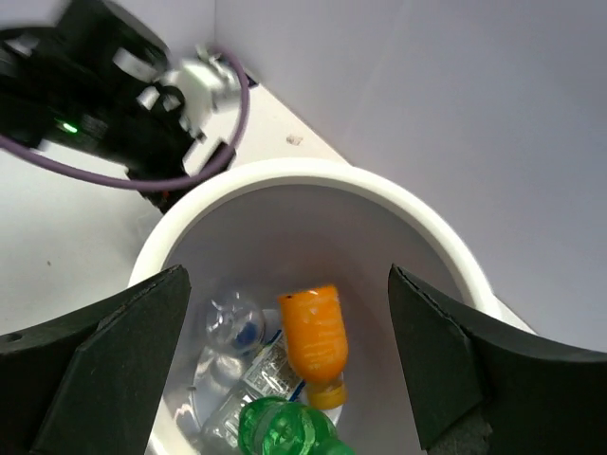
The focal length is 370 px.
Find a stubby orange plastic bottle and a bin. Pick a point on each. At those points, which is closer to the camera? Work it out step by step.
Stubby orange plastic bottle: at (318, 341), depth ~ 35.4 cm
Bin: at (313, 175), depth ~ 30.3 cm
Depths: 30.3 < 35.4
Closer to the camera: bin
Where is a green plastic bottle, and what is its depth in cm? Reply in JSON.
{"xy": [285, 431], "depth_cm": 28.6}
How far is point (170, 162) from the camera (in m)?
0.368
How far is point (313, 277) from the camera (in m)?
0.419
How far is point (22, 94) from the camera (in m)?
0.253
